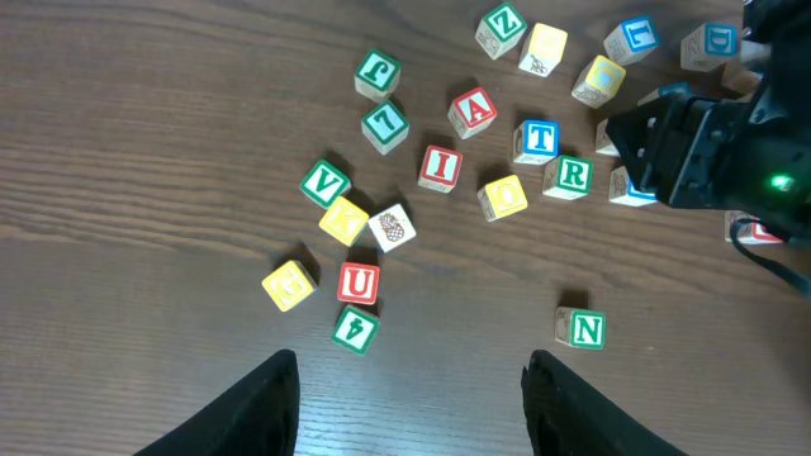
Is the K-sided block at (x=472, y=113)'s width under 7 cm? Yes.
